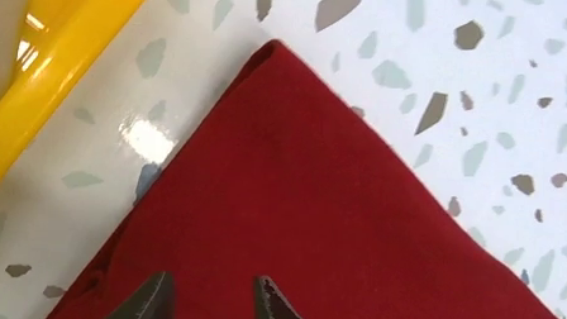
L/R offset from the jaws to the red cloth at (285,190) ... Right 3.0 centimetres.
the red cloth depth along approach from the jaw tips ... 7.5 centimetres.
